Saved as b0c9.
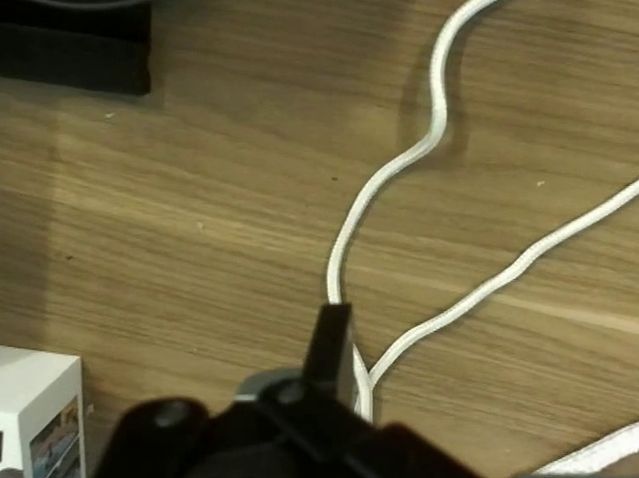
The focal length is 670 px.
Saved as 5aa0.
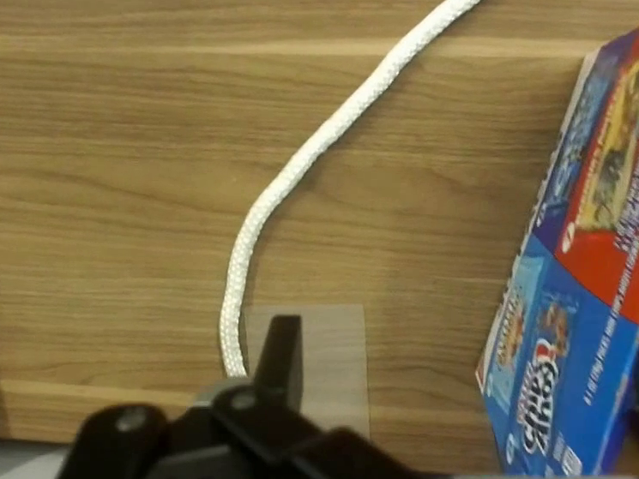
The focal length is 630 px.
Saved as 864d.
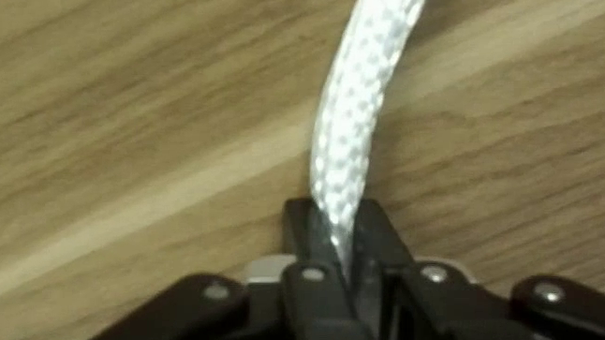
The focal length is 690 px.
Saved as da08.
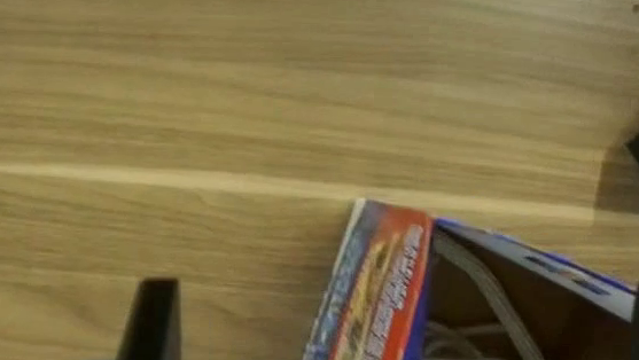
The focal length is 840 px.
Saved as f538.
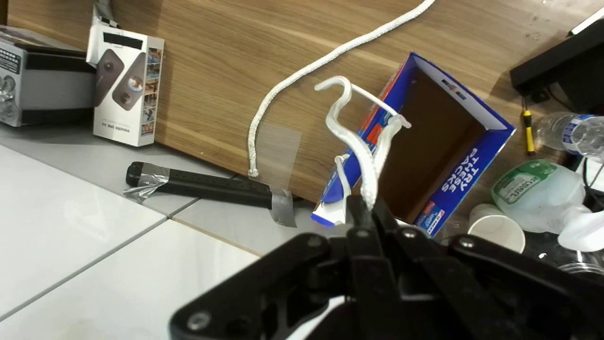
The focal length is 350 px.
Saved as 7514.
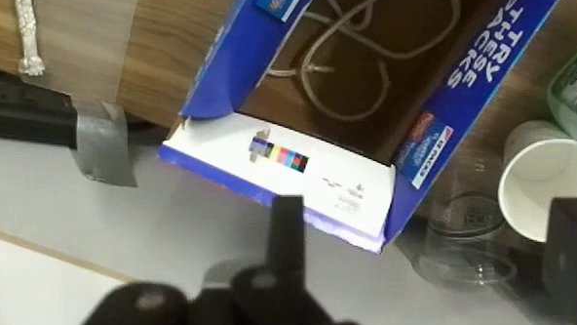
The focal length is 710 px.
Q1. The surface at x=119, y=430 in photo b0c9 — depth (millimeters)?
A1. Roughly 110 mm.

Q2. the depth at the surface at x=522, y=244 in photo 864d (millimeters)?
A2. Looks like 187 mm.

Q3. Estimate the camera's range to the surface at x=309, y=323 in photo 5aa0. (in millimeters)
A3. 482 mm from the camera.

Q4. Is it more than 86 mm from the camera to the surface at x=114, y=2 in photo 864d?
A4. yep

